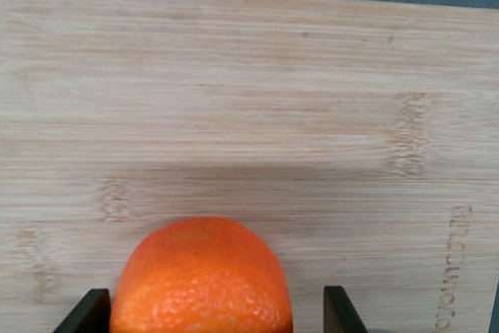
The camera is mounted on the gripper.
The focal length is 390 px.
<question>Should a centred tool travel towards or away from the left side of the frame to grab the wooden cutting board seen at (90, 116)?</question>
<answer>towards</answer>
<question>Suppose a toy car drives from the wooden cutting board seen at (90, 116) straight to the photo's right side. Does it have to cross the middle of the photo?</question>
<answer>yes</answer>
